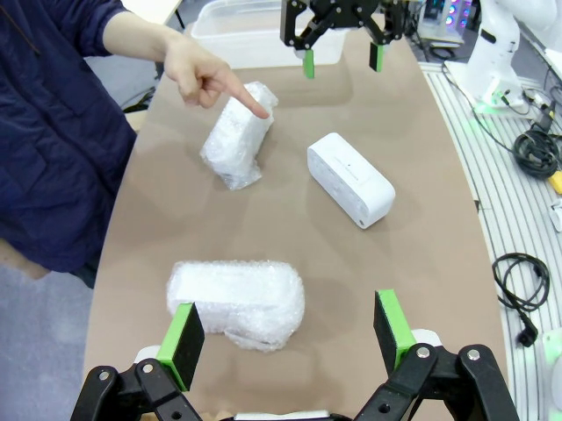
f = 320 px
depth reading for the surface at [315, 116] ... 56.3 centimetres
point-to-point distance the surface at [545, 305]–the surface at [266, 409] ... 58.4 centimetres
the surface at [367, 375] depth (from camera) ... 35.0 centimetres
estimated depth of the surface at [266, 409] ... 33.7 centimetres
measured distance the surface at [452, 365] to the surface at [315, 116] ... 53.0 centimetres
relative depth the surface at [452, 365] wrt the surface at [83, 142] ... -40.1 centimetres
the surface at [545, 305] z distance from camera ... 48.4 centimetres
